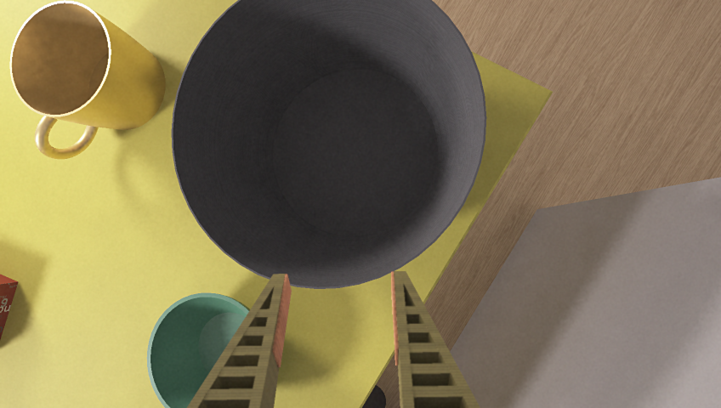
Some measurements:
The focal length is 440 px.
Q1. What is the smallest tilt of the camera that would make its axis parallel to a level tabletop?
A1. 79°

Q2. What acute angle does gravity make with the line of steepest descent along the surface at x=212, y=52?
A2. 7°

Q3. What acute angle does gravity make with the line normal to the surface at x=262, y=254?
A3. 78°

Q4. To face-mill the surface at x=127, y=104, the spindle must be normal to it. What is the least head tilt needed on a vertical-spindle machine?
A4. 86°

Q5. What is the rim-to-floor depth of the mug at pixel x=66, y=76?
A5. 7.7 centimetres

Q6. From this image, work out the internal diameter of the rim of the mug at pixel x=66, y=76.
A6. 9.4 centimetres

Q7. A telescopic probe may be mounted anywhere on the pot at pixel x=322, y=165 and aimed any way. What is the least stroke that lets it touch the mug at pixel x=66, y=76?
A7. 9.1 centimetres

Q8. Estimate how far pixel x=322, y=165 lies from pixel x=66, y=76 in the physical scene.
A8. 26.4 centimetres

